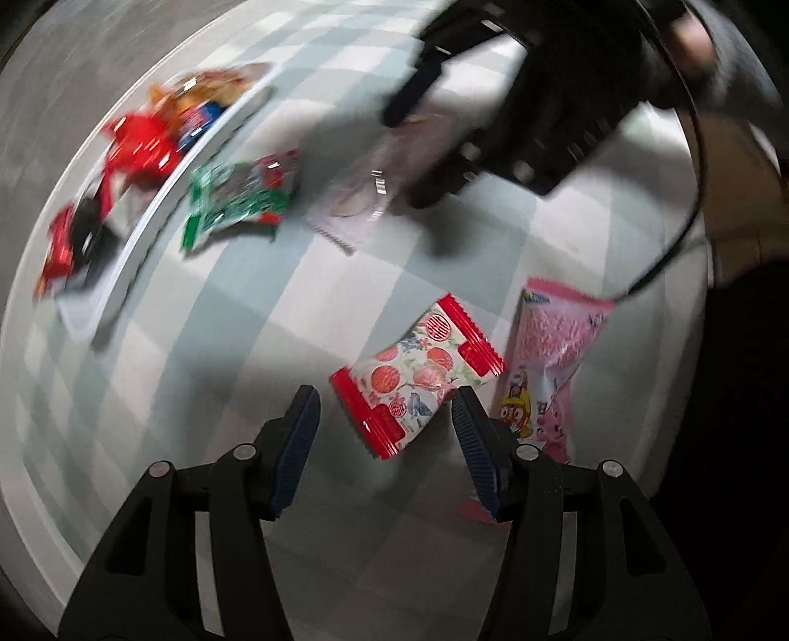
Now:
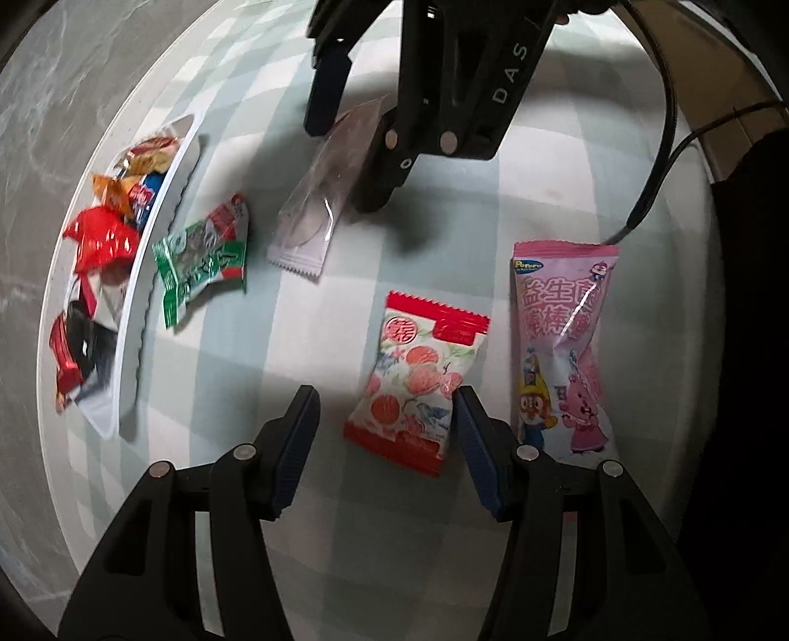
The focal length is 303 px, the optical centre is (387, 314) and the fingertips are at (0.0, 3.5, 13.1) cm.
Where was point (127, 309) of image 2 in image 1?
[146, 221]
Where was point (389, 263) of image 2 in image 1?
[418, 258]
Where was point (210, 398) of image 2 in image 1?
[201, 330]
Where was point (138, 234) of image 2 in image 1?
[179, 154]
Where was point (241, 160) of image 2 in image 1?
[304, 122]
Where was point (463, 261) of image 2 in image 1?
[481, 277]
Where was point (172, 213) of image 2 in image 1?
[218, 147]
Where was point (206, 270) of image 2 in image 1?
[242, 208]
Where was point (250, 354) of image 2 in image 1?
[259, 299]
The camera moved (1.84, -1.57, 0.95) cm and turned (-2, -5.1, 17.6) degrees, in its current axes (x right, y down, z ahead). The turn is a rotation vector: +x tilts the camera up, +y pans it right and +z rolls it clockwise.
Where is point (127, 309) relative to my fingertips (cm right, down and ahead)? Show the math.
Match in image 1: (146, 221)
Lens distortion: too large to triangulate
Depth by eye ≈ 15.1 cm
Right of the camera ≈ -17.9 cm
Down from the camera ≈ -0.3 cm
From the fingertips = (right, down, depth) - fingertips = (-17.9, -0.3, 15.1) - (0.0, 3.5, 13.1) = (-17.9, -3.8, 2.0) cm
Would the fingertips close on that exact spot? no
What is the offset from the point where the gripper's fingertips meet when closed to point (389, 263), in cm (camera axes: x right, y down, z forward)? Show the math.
Match in image 1: (418, 258)
Lens distortion: small
With the camera's turn undone = (418, 258) rotated by (2, 5.1, -17.6) degrees = (425, 235)
Disparity in x = 425 - 389 = 36 px
Pixels from centre = 425 - 387 = 38 px
Depth = (focal length × move right - pixels from centre × move ahead) / disparity = (303 × 1.84 - 38 × 0.95) / 36 = (557.52 - 36.1) / 36 = 521.42 / 36 = 14.5 cm
Right of the camera = (x - centre x) × depth / focal length = (389 - 387) × 14.5 / 303 = 0.1 cm
Down from the camera = (y - centre y) × depth / focal length = (263 - 314) × 14.5 / 303 = -2.4 cm
From the fingertips = (right, down, depth) - fingertips = (0.1, -2.4, 14.5) - (0.0, 3.5, 13.1) = (0.1, -5.9, 1.4) cm
Would the fingertips close on that exact spot? no
